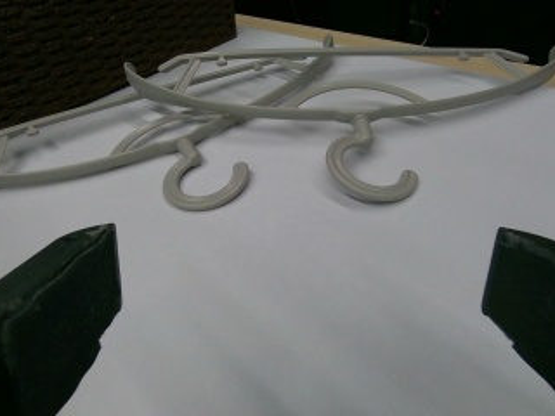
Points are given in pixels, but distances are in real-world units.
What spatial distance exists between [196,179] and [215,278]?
3.86 inches

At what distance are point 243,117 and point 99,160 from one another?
0.127 m

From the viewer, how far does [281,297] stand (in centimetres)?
20.4

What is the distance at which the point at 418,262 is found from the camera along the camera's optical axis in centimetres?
21.3

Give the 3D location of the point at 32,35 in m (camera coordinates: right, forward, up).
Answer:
(-0.229, 0.341, 0.162)

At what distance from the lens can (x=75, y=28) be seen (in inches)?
14.34

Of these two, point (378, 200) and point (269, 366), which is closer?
point (269, 366)

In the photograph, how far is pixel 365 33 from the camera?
4.982 feet

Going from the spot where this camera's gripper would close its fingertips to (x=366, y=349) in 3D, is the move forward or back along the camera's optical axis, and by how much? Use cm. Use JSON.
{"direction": "forward", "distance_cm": 6.6}

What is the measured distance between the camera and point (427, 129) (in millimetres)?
309

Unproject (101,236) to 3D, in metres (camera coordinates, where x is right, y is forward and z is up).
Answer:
(-0.038, 0.080, -0.006)

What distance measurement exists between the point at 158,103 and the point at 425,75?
27.4cm

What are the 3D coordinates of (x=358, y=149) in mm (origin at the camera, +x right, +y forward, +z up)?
(63, 297, 45)

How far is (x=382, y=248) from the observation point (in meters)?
0.222

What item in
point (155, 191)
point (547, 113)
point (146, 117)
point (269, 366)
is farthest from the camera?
point (146, 117)

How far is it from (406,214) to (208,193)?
5.36 inches

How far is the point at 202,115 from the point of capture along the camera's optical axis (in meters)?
0.351

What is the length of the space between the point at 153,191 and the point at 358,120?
0.167 m

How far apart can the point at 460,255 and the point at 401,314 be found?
54 millimetres

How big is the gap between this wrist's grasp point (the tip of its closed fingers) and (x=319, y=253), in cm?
11.4

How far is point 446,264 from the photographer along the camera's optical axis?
0.688 ft

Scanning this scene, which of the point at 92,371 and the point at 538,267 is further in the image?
the point at 92,371

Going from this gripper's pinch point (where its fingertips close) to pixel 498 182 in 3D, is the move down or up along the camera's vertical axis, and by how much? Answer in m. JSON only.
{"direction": "up", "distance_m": 0.023}

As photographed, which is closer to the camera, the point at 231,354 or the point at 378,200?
the point at 231,354

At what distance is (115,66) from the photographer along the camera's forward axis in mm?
407

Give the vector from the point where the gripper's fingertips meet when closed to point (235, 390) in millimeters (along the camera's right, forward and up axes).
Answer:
(-24, 57, -76)

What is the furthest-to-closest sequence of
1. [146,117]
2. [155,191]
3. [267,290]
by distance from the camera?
[146,117] → [155,191] → [267,290]
